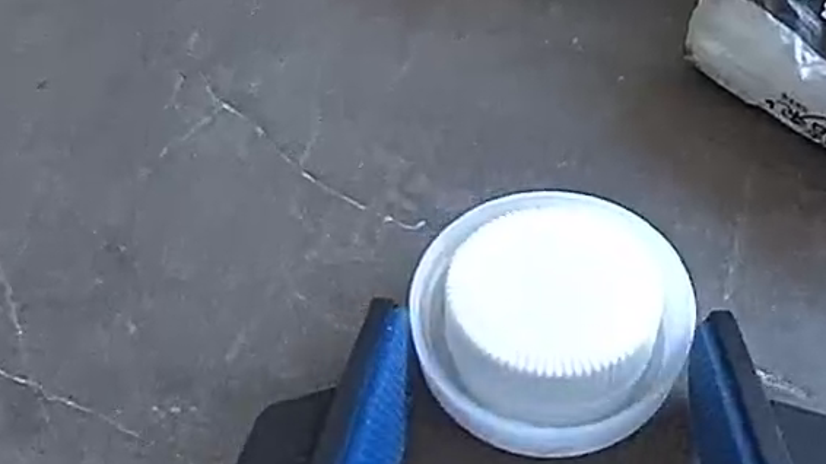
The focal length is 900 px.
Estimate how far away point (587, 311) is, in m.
0.12
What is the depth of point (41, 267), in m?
0.13
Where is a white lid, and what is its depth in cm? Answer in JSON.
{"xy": [552, 308], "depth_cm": 11.8}
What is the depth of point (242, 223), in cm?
14.3
